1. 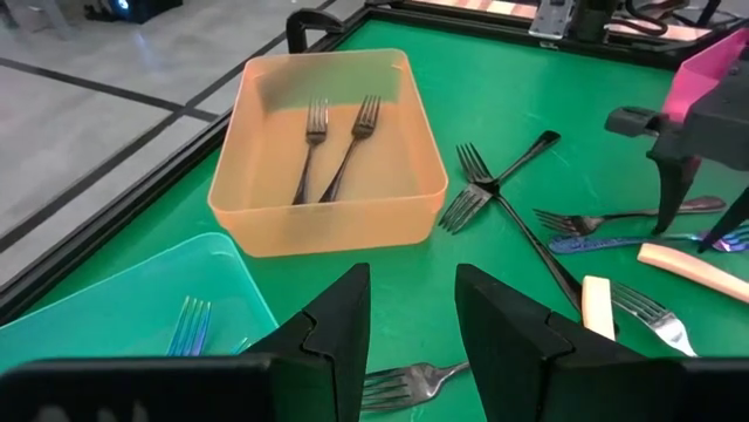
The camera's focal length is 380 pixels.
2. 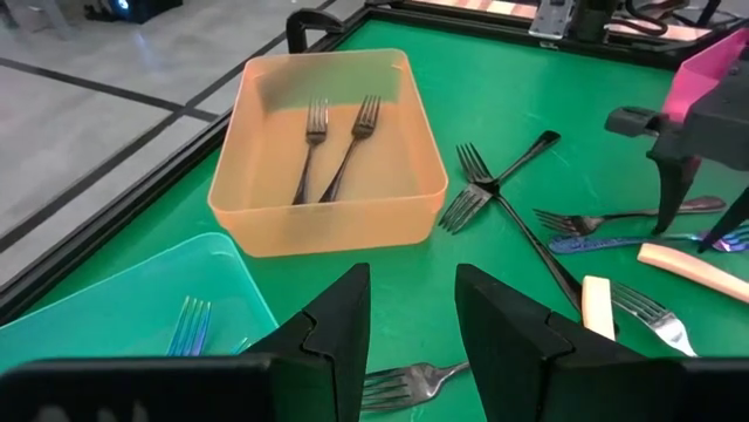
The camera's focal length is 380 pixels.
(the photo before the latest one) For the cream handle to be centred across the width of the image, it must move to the left.
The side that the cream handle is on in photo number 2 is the right.
